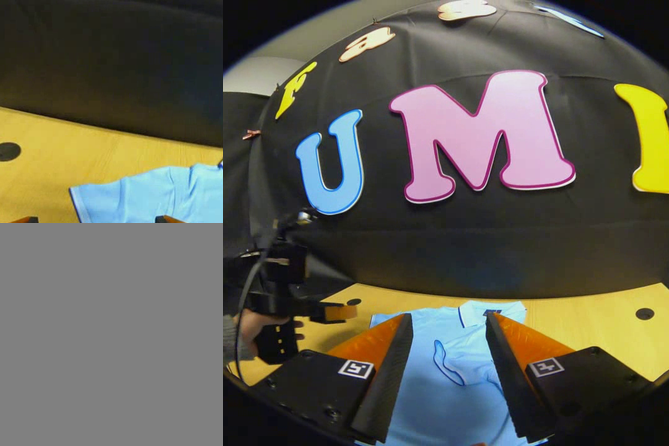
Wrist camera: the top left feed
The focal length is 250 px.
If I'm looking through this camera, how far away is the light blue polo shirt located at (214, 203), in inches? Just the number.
11.9
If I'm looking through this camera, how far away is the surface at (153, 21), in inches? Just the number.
10.3
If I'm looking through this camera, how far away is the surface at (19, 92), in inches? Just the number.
15.6
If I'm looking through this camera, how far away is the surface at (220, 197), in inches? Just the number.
12.3
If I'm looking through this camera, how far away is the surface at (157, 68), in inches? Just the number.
12.1
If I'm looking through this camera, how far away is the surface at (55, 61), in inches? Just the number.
13.1
